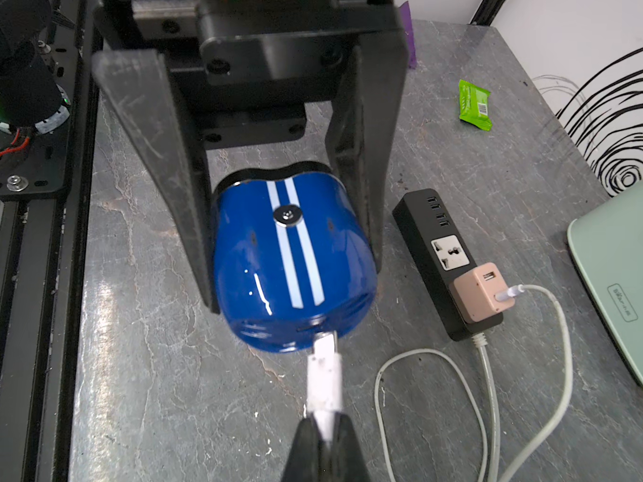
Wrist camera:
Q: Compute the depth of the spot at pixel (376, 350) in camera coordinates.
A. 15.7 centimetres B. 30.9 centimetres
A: B. 30.9 centimetres
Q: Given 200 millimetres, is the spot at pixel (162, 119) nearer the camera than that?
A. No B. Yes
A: B. Yes
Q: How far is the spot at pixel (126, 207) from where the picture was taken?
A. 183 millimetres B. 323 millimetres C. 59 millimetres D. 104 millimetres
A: B. 323 millimetres
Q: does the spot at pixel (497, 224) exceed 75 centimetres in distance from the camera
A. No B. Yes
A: A. No
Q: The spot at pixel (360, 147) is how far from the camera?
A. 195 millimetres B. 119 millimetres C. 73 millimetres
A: B. 119 millimetres
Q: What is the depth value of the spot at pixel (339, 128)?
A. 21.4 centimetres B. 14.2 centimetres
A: B. 14.2 centimetres
